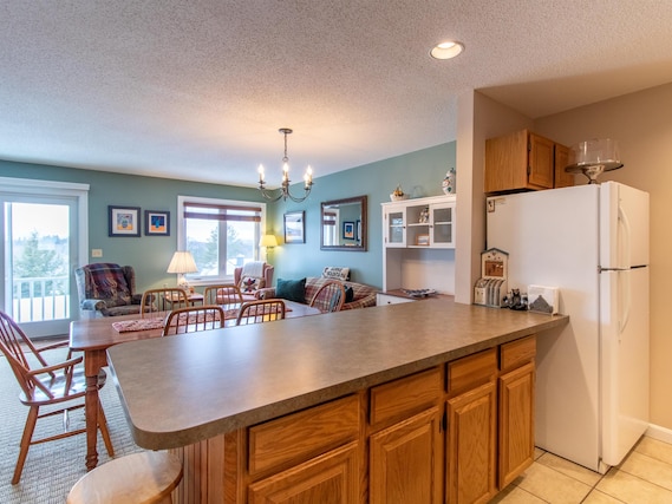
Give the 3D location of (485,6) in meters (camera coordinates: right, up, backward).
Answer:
(0.67, 1.09, -1.58)

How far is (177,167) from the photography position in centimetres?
522

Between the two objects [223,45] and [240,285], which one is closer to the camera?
[223,45]

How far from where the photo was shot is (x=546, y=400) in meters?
2.24

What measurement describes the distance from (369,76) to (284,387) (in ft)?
6.49

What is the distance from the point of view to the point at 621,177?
2.54 metres

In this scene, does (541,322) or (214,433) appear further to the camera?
(541,322)

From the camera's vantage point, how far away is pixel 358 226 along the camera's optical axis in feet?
16.7

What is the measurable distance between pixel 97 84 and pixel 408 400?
2776mm

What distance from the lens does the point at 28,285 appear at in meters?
5.16

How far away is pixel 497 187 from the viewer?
2437 mm

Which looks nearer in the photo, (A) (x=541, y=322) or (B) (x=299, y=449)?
(B) (x=299, y=449)

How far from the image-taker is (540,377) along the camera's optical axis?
7.44ft

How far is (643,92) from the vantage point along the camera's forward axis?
241 cm

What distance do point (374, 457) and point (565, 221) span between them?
5.71 feet

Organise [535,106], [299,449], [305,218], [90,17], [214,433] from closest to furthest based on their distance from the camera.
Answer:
[214,433] → [299,449] → [90,17] → [535,106] → [305,218]

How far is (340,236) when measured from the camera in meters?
5.42

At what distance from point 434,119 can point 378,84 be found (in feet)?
3.00

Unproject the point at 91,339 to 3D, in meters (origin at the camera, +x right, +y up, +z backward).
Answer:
(-1.51, -0.54, -2.29)

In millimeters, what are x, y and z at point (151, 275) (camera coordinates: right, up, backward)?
(-3013, -390, -6036)

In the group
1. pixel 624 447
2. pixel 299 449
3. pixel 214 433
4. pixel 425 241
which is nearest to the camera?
pixel 214 433

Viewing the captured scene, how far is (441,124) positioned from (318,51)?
5.38 feet

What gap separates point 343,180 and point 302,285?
1672 millimetres
